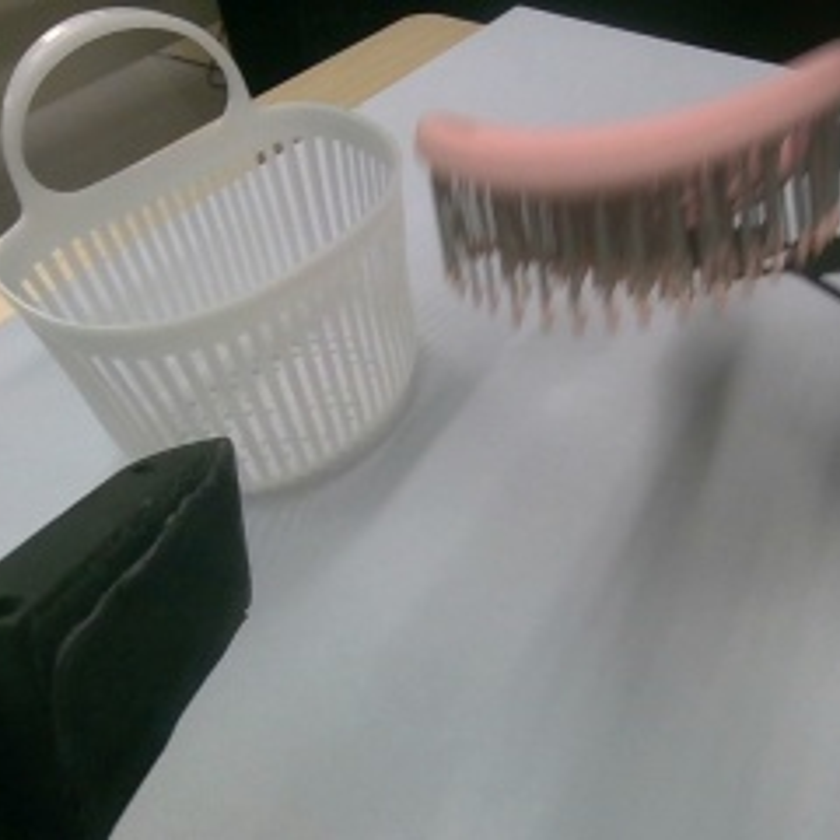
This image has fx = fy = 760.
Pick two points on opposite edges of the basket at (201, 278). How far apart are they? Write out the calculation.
True span ≈ 12.7 cm
Edge pixels: (2, 240), (404, 260)
Span in the image = √((404 - 2)² + (260 - 240)²) = 402 px
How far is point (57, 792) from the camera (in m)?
0.06
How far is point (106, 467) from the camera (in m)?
0.30
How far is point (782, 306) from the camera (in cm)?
36.2
